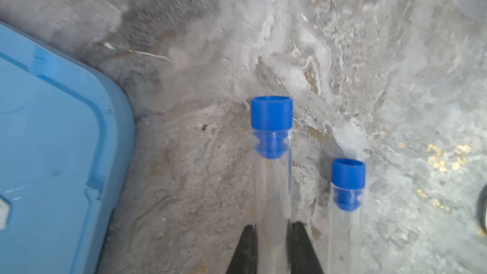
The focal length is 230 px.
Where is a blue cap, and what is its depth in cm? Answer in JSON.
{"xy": [264, 114], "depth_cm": 7.9}
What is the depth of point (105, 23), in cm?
15.0
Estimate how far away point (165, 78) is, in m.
0.140
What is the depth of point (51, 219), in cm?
15.6
